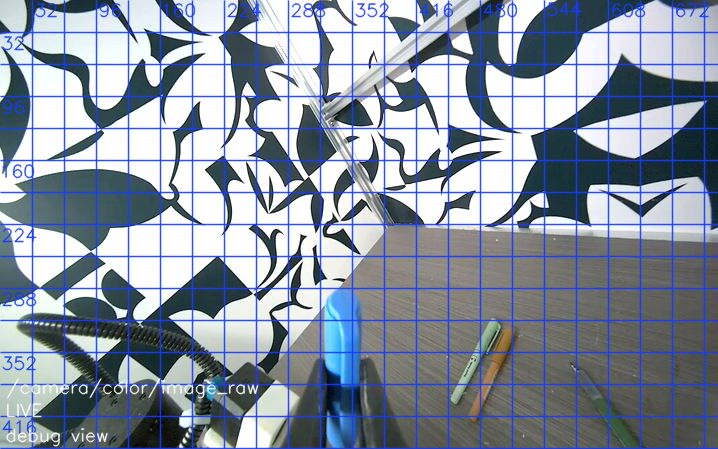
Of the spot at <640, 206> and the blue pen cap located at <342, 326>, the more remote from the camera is the spot at <640, 206>.
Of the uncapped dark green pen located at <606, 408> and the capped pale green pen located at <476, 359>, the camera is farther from the capped pale green pen.
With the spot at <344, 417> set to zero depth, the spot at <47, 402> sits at sixteen inches.
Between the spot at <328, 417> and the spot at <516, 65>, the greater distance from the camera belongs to the spot at <516, 65>.
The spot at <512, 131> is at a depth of eighteen inches.
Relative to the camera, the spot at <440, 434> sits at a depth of thirteen inches.
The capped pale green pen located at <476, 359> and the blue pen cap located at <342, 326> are fifteen inches apart.
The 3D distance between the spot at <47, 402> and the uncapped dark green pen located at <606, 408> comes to thirty-six inches.
